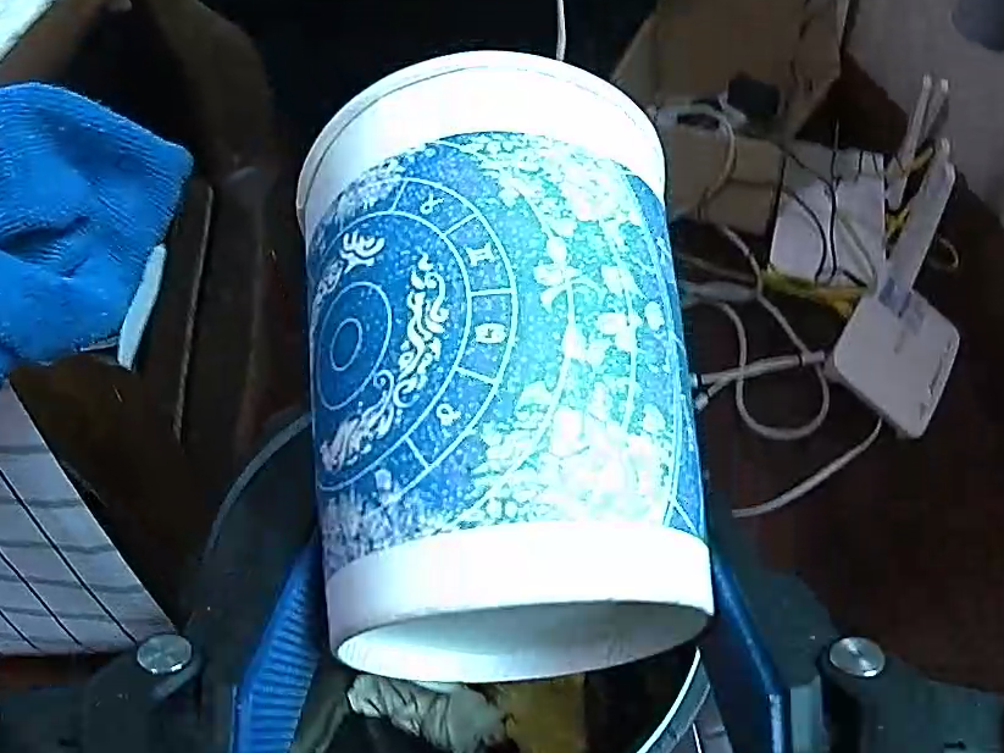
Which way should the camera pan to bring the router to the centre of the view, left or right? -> right
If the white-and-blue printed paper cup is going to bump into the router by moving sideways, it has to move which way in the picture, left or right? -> right
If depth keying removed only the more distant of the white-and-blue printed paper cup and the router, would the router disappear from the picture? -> yes
